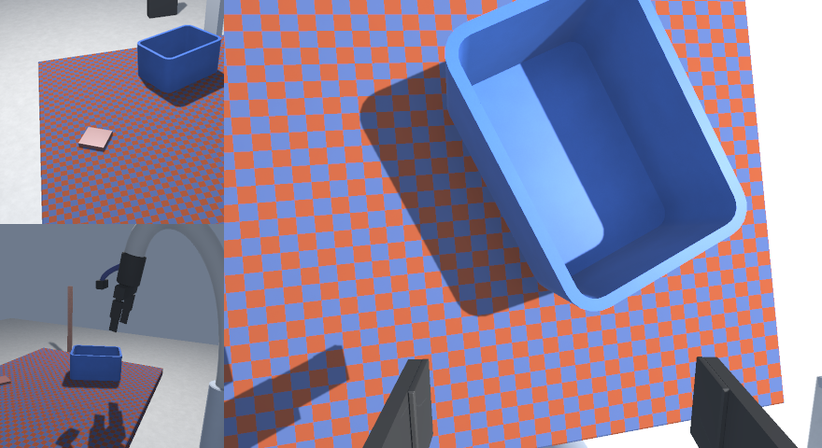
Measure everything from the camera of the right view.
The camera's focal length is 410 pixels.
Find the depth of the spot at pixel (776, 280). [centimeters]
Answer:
Its depth is about 135.6 cm.
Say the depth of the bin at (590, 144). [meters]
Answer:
Close to 0.304 m.
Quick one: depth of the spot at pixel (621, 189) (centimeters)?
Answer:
Approximately 30.8 cm.
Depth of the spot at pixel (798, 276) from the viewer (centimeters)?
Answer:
Approximately 137.1 cm.
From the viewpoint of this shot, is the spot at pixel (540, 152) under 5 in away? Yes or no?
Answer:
no
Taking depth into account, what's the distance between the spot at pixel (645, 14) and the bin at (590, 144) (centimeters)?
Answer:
About 9.7 cm, straight-line.
